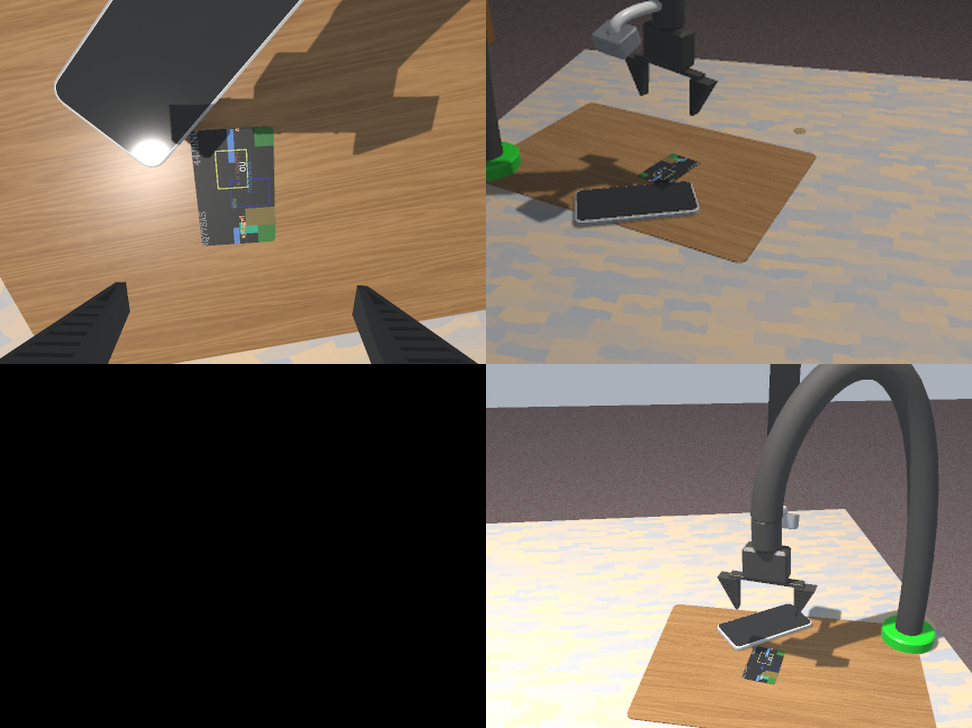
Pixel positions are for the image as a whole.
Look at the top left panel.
[request] By what amount is the card at 234,185 deeper than the phone at 163,67? Use a full sentence.
[reply] The difference in camera distance, the card at 234,185 minus the phone at 163,67, is 3.7 cm.
[request] By what amount is point 256,265 deeper than point 249,83? Use a full sentence.
[reply] The difference in camera distance, point 256,265 minus point 249,83, is 5.0 cm.
[request] By what amount is point 70,306 deeper than point 252,4? Use a full sentence.
[reply] The difference in camera distance, point 70,306 minus point 252,4, is 8.0 cm.
